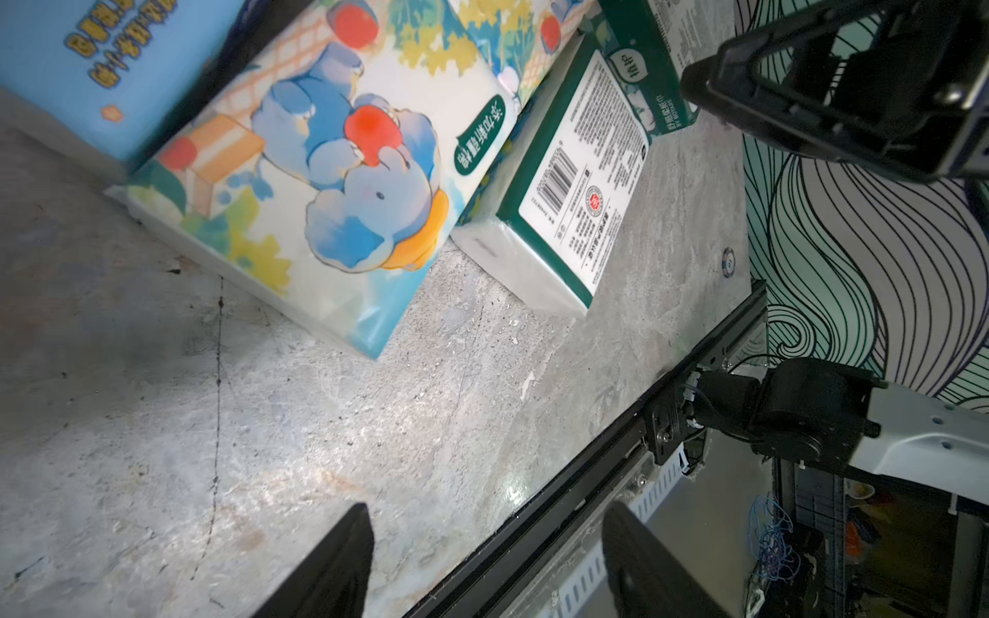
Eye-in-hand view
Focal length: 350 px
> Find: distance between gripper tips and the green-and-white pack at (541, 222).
The gap is 14.0 cm.
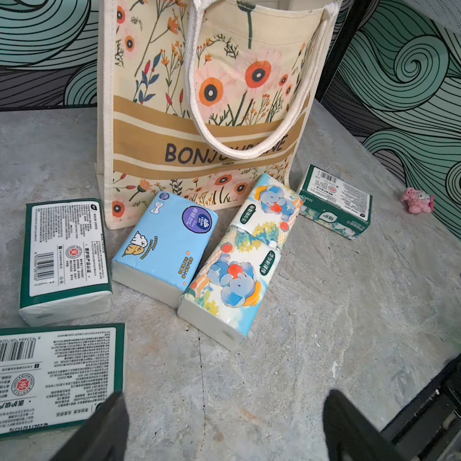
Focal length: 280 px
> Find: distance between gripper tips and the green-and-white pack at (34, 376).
The gap is 24.4 cm.
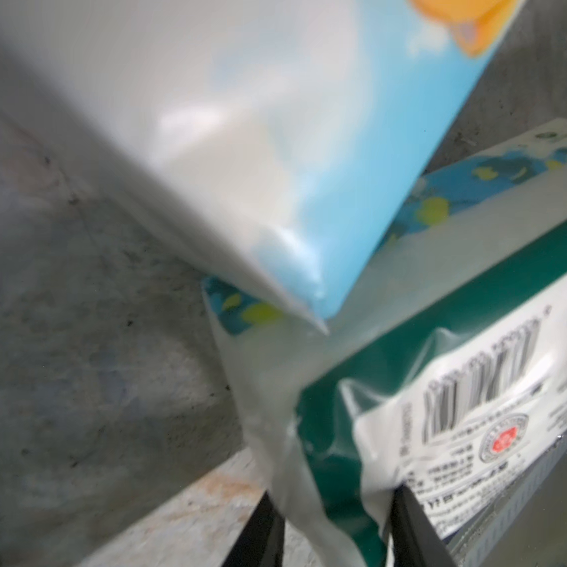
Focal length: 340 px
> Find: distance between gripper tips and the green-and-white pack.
The gap is 6.2 cm.
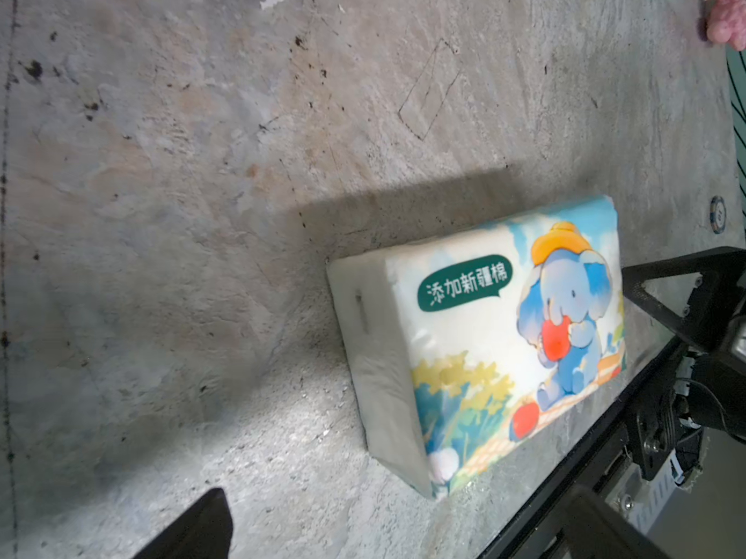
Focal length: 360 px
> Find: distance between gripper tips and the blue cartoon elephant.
The gap is 12.2 cm.
